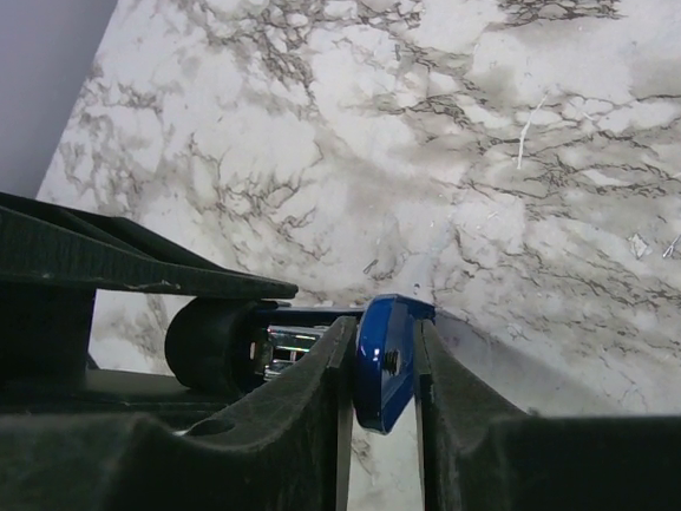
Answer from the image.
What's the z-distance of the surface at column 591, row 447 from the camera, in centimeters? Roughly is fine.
approx. 3 cm
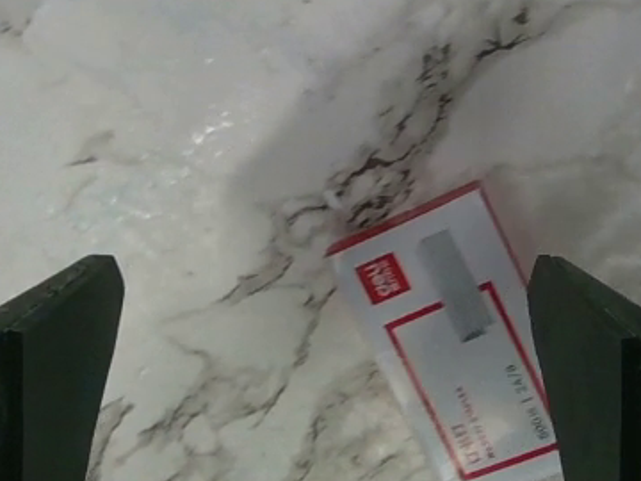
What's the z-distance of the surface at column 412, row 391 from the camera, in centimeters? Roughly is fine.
approx. 19 cm
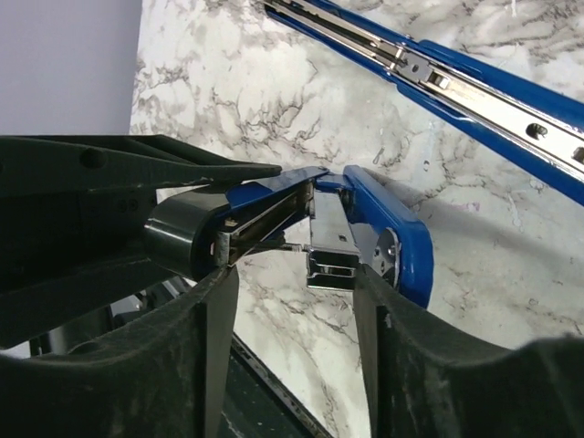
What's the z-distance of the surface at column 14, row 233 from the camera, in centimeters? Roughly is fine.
approx. 16 cm
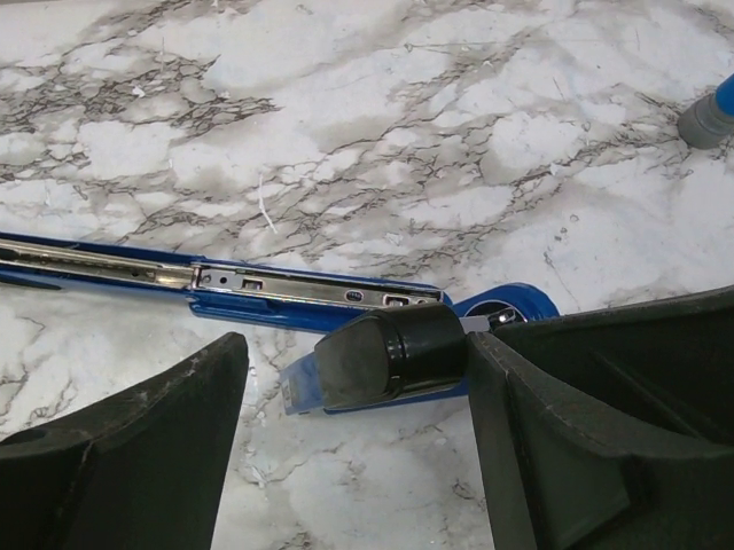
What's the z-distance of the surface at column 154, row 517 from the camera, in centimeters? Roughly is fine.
approx. 9 cm
